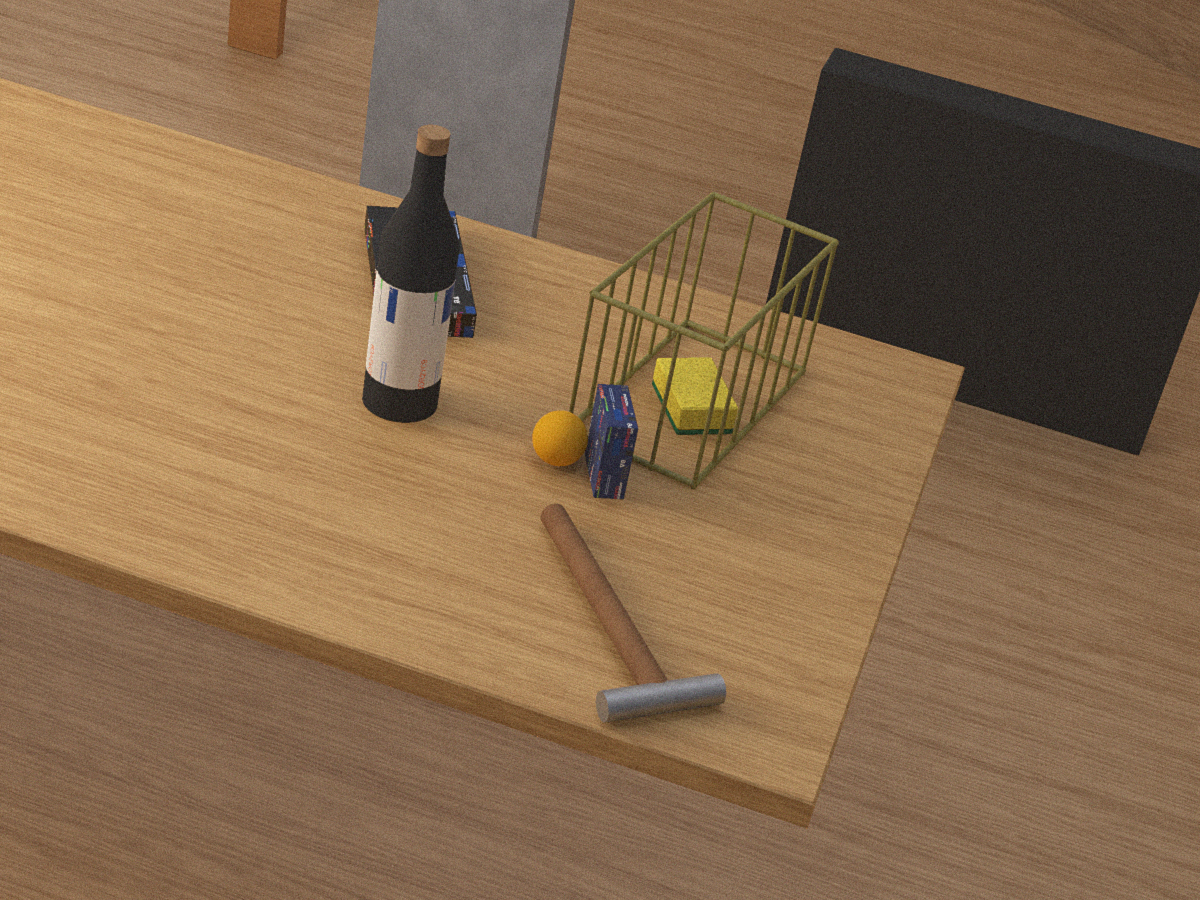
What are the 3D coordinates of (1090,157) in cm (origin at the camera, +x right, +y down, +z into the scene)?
(76.9, -45.9, 331.7)

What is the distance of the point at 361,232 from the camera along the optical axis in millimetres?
2391

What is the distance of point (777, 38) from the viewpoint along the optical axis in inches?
188.49

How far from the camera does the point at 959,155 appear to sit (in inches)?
133.15

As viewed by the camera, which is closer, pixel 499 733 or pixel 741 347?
pixel 741 347

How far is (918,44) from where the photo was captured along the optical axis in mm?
4892

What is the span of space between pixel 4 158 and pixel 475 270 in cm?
55.3

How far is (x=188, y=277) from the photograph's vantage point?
88.69 inches

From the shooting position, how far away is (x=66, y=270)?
2.23 meters

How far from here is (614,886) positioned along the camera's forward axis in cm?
255.5

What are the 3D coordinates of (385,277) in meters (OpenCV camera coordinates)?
(-0.204, -0.164, 2.014)

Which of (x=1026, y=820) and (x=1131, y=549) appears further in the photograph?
(x=1131, y=549)

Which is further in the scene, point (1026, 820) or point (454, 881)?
point (1026, 820)

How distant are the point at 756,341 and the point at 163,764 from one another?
39.29 inches

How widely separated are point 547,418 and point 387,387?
0.16 meters

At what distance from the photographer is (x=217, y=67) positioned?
4.21 m

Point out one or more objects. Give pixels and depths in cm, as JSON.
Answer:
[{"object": "bottle", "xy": [413, 293], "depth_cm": 200.9}, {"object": "ball", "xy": [560, 438], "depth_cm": 203.9}]

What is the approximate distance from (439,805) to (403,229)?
0.91 metres
